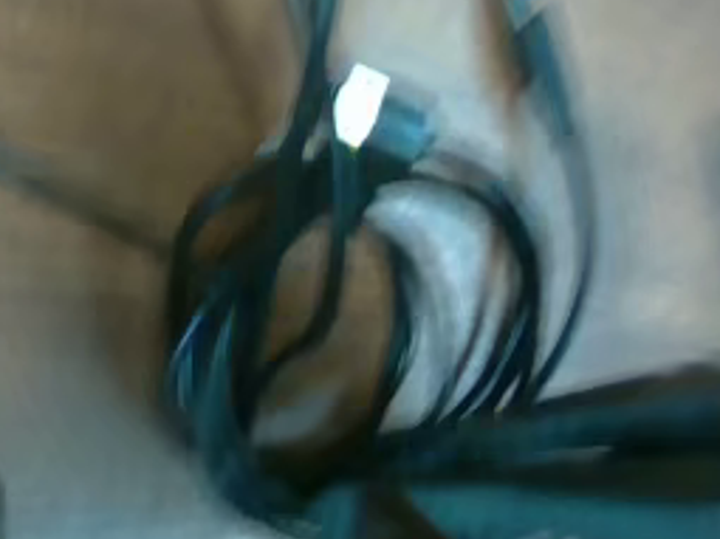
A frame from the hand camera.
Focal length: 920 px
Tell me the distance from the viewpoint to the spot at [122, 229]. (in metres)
0.185 m
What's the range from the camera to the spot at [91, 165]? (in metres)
0.176 m
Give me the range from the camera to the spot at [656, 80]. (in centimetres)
29.7 cm
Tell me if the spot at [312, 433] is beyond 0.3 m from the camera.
No
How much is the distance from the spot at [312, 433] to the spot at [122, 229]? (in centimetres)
7.9 cm
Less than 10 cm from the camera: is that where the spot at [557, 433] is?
No
